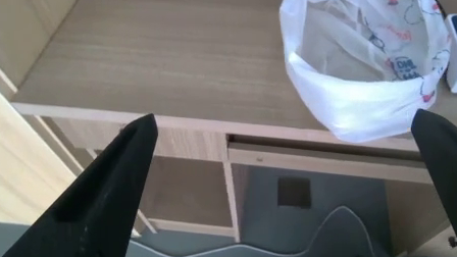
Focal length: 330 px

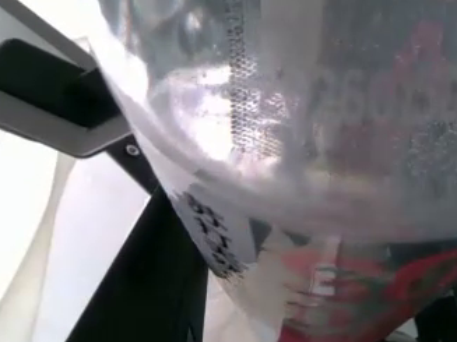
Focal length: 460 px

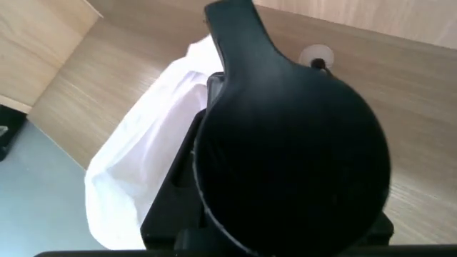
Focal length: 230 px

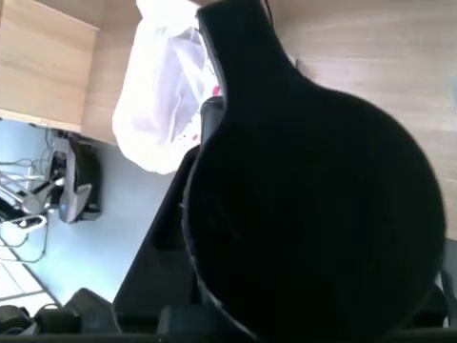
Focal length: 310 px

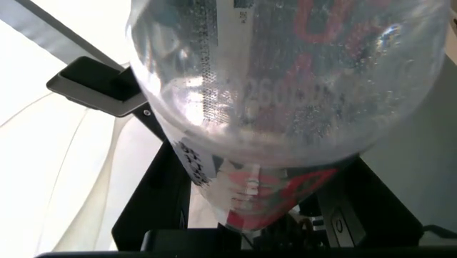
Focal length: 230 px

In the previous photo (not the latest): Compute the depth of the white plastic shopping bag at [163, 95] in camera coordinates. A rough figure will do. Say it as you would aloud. sixty-seven centimetres
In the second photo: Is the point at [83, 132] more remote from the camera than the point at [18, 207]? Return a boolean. false
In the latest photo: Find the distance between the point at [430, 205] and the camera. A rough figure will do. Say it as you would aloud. one hundred eight centimetres
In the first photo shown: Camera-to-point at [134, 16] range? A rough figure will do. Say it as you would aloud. sixty-three centimetres
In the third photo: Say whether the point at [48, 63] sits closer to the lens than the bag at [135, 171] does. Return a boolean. false
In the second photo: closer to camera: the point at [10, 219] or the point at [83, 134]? the point at [83, 134]
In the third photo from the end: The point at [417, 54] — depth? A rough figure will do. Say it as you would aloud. thirty-five centimetres
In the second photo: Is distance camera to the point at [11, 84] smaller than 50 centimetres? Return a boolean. true
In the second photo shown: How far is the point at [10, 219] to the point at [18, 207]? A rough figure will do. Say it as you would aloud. five centimetres
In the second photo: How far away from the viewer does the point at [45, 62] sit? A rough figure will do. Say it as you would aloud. twenty-eight centimetres
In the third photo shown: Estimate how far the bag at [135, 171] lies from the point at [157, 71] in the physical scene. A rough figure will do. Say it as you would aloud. twenty-three centimetres
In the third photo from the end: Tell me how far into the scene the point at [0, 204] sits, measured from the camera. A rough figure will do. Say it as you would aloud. one hundred fifty centimetres
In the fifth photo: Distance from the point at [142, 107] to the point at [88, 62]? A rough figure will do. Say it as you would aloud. eight centimetres
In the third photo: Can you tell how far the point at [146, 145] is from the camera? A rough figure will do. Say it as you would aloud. thirty-eight centimetres
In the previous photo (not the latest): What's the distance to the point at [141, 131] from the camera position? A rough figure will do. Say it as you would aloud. sixty-six centimetres
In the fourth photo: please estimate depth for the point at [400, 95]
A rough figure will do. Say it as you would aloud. thirty-nine centimetres
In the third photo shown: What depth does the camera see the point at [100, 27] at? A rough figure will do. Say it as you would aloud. sixty-two centimetres
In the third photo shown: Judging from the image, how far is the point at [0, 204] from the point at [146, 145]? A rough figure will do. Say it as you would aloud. one hundred eighty-one centimetres
